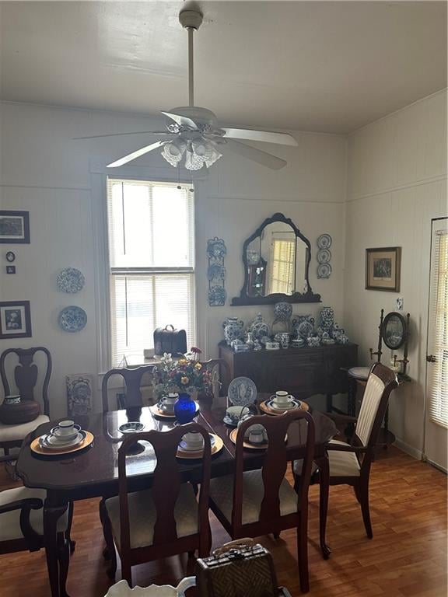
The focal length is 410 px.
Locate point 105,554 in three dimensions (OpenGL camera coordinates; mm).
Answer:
(-715, -1546, -2490)

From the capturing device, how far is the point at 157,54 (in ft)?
8.78

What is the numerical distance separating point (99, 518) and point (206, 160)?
245cm

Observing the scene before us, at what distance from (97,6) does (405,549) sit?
11.8 feet

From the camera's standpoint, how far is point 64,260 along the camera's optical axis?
378 centimetres

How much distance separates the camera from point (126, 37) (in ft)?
8.16

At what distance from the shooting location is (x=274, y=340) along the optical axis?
13.8 ft

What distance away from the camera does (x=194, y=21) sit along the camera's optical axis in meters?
2.24

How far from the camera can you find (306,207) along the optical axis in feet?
14.9

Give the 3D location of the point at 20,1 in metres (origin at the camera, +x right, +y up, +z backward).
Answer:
(-1.05, 1.54, -2.14)

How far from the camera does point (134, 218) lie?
3.98m

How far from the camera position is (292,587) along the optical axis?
226 centimetres

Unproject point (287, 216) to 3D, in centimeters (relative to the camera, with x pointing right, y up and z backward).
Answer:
(69, 89, -448)

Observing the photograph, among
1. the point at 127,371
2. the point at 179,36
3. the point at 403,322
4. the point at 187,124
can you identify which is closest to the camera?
the point at 187,124

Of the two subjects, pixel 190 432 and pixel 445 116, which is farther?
pixel 445 116

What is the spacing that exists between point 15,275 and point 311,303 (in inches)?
118

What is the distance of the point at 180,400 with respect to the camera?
101 inches

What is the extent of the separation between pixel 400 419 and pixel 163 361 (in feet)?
8.38

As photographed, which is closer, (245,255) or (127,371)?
(127,371)

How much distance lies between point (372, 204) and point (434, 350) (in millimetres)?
1603

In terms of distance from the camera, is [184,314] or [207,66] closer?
[207,66]

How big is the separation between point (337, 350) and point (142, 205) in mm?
2447

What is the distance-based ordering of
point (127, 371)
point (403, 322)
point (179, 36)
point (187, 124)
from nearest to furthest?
1. point (187, 124)
2. point (179, 36)
3. point (127, 371)
4. point (403, 322)
